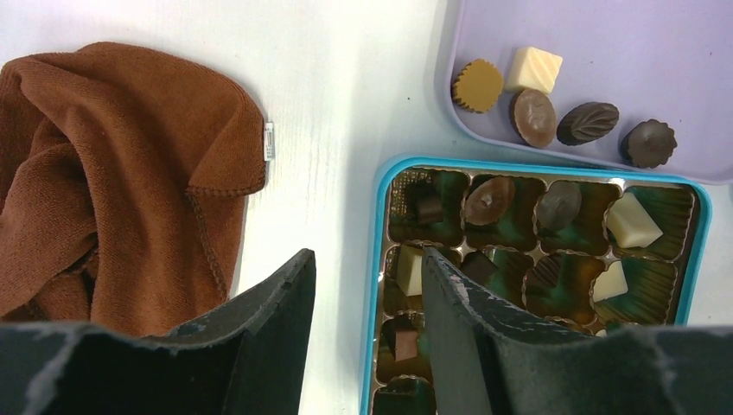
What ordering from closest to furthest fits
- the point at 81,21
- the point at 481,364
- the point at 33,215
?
the point at 481,364 < the point at 33,215 < the point at 81,21

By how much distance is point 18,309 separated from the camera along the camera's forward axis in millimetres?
190

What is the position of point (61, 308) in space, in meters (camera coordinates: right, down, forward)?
(-0.172, 0.055, 0.205)

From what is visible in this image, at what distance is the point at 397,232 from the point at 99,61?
0.199m

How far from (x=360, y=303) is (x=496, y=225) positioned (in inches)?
4.17

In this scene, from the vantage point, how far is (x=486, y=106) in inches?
8.74

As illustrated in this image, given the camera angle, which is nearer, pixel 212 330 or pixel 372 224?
pixel 212 330

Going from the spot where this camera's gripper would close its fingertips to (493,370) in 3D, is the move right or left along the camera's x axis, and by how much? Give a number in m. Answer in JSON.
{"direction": "right", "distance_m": 0.022}

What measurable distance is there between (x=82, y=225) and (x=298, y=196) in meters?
0.116

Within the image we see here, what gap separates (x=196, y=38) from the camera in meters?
0.226

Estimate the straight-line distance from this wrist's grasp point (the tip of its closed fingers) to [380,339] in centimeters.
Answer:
10.1

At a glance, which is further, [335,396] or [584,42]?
[335,396]

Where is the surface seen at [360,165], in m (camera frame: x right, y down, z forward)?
(-0.007, -0.028, 0.244)

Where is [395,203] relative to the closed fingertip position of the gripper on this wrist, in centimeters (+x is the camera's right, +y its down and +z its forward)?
(1.7, -2.2, 9.2)

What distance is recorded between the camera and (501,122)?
0.781 feet

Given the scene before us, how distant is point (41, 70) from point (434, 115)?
222mm

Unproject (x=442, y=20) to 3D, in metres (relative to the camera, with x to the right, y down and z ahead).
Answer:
(0.044, -0.117, 0.230)

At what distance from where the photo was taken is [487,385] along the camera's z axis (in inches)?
2.55

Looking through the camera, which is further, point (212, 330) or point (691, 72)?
point (691, 72)

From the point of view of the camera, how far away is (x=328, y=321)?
0.857 ft

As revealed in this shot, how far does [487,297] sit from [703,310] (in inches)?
11.20

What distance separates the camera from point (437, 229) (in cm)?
23.2

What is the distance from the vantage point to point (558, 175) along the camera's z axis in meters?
0.196

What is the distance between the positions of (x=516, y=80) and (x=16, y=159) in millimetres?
296

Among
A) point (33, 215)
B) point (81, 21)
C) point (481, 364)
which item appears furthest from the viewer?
point (81, 21)

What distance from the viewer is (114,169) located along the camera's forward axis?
0.201 m

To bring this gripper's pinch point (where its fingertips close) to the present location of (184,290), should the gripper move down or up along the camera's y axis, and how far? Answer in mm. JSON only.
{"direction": "down", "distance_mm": 32}
